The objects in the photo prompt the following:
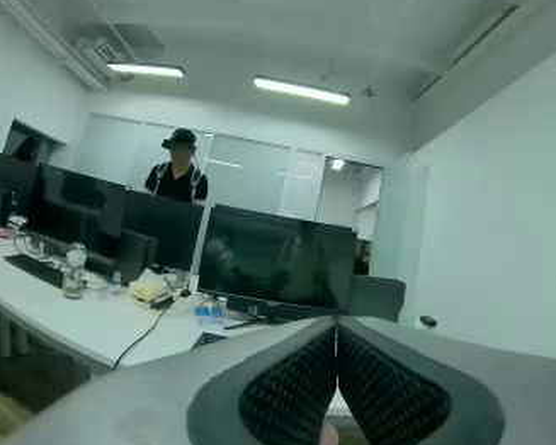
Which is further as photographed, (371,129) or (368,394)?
(371,129)

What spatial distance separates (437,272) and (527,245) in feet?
3.316

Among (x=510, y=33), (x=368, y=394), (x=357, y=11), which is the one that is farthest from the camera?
(x=357, y=11)

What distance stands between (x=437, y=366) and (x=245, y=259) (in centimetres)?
98.4

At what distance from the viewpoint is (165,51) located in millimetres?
3665

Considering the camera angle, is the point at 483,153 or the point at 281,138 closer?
the point at 483,153

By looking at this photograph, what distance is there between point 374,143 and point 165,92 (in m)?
3.371

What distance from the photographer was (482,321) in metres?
1.393

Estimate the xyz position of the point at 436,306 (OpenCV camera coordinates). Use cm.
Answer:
(136.9, 79.4, 198.5)

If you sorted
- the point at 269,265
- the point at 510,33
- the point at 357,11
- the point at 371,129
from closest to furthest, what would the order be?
the point at 269,265 < the point at 510,33 < the point at 357,11 < the point at 371,129

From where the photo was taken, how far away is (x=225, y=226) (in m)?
1.047

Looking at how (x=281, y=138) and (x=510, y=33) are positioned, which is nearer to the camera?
(x=510, y=33)

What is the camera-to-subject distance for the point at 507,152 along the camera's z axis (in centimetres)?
135.7

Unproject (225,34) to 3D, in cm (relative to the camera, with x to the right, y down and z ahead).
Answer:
(-83.1, -255.4, 303.8)

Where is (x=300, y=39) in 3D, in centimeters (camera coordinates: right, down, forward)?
(20.6, -235.0, 282.2)

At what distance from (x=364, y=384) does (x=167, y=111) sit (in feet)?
14.392

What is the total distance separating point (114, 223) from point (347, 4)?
289.9cm

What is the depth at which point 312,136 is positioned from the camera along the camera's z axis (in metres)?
3.553

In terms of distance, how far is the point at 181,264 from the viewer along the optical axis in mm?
1357

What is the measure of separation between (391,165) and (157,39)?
13.521 ft

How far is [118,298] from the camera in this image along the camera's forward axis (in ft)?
3.168

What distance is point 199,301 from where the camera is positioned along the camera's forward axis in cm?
115.7

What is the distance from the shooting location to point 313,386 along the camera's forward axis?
0.310ft
